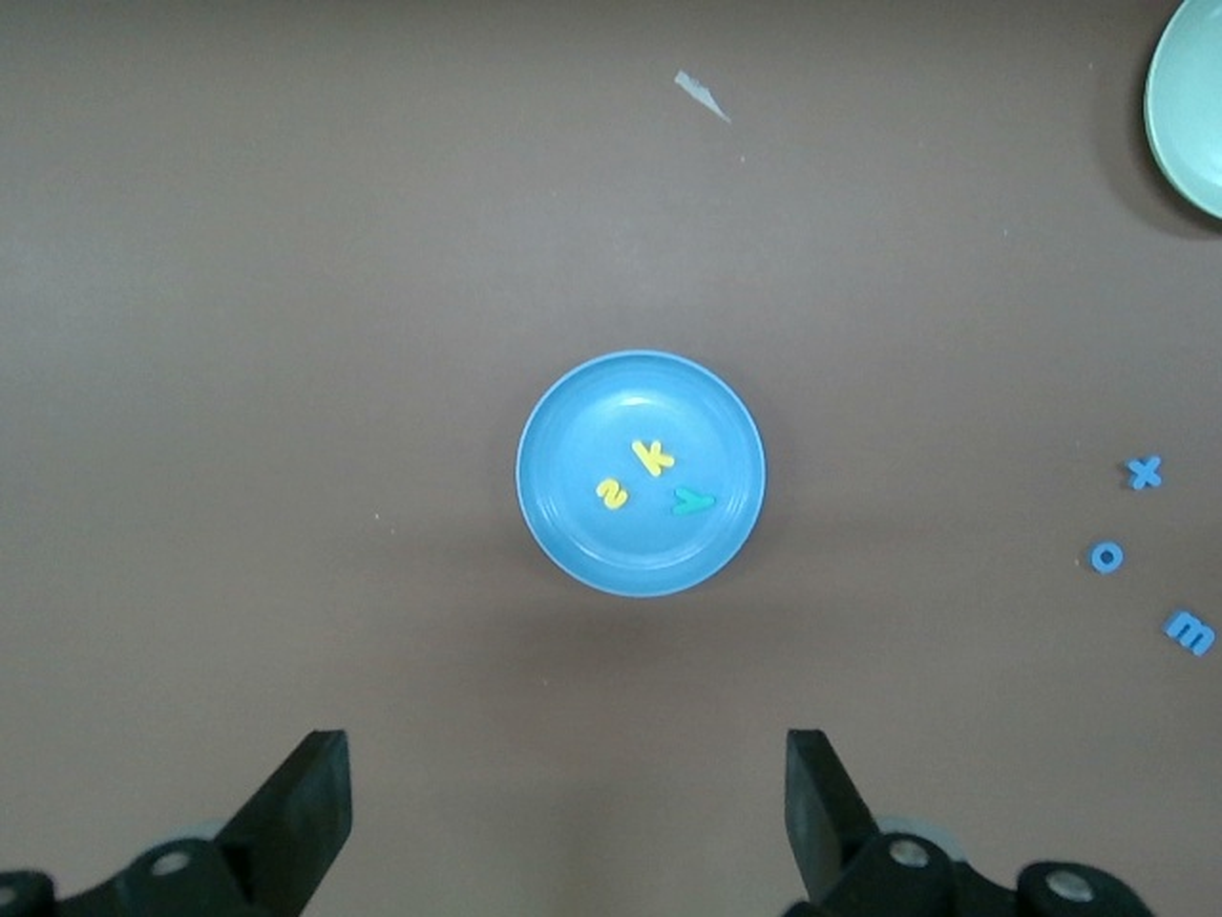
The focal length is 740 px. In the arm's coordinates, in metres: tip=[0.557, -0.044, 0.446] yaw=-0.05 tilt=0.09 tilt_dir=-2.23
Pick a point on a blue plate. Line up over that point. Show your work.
Blue plate: pixel (638, 449)
Where the gripper would land: (633, 452)
Gap right in the image ≈ 0.004 m
Gap up in the image ≈ 0.002 m
Image right, in the arm's axes = (cos(yaw), sin(yaw)) = (cos(-0.05), sin(-0.05)) = (0.999, -0.050)
Image up, in the arm's axes = (-sin(yaw), cos(yaw)) = (0.050, 0.999)
Move = gap right × image right + gap up × image up = 0.004 × (0.999, -0.050) + 0.002 × (0.050, 0.999) = (0.004, 0.002) m
New position = tip + move = (0.557, -0.044) + (0.004, 0.002) = (0.561, -0.042) m
Distance to move = √(0.004² + 0.002²) = 0.004 m
Lined up already (within 0.02 m)? 0.004 < 0.02, so yes
